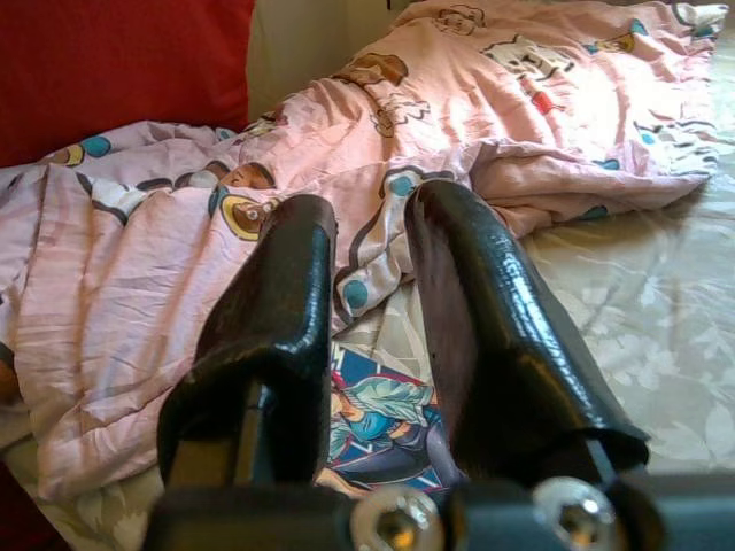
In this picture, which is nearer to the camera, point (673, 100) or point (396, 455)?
point (396, 455)

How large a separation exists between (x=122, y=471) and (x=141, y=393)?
6.0 centimetres

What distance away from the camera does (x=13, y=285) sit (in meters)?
0.411

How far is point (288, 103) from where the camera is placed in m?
0.786

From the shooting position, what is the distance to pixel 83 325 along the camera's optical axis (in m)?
0.392

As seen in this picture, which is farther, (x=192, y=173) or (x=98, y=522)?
(x=192, y=173)

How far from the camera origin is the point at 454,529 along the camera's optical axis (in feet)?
0.178

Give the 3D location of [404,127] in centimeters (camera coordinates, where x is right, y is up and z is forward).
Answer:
(5.8, 21.6, 67.8)

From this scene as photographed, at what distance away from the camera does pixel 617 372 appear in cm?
41.2

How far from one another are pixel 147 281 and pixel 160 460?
0.393 metres

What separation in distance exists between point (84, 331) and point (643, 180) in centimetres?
58.8

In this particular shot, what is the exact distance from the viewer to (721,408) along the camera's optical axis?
0.384m

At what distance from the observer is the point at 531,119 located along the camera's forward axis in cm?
69.4

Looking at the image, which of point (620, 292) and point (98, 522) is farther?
point (620, 292)

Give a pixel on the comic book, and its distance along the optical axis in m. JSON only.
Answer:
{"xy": [379, 419], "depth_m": 0.373}

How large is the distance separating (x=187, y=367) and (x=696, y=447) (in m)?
0.417

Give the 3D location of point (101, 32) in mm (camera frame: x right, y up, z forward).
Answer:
(-312, 287, 543)

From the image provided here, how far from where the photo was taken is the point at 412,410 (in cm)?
37.7
